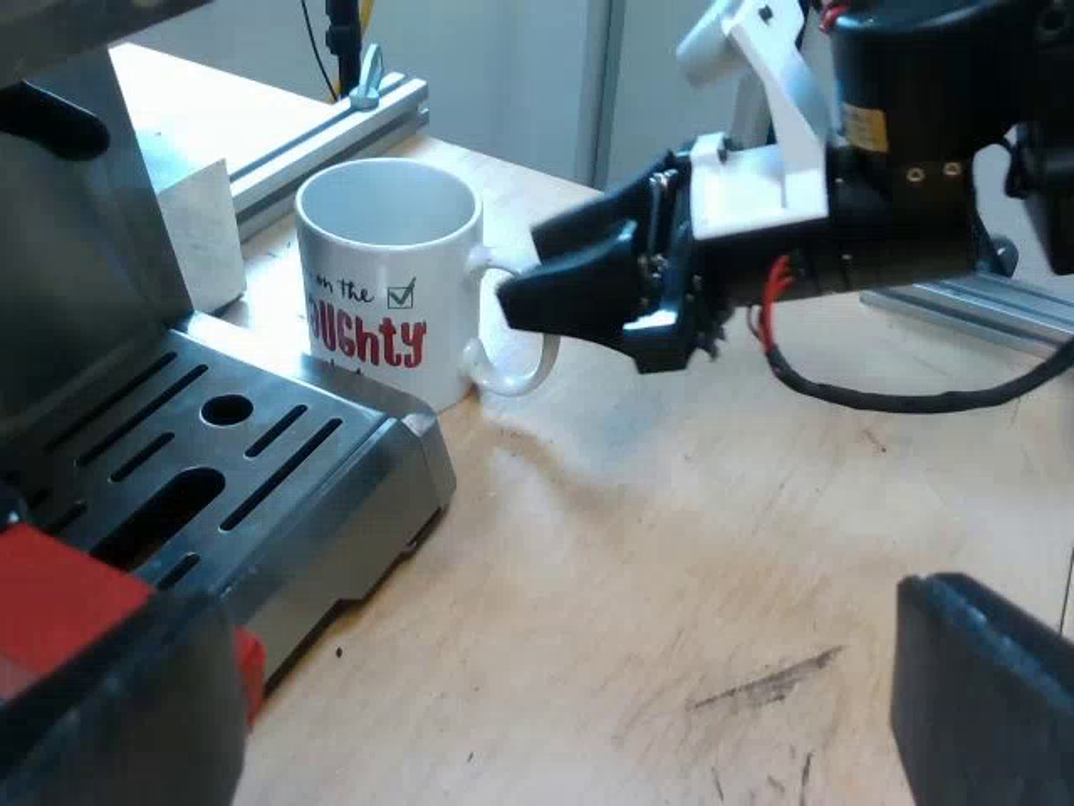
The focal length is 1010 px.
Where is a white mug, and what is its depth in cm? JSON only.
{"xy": [396, 261], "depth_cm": 41.6}
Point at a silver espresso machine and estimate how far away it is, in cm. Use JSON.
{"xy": [232, 469], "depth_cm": 36.1}
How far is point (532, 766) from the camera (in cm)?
34.4
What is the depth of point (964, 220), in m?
0.359
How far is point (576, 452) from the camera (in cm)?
46.7
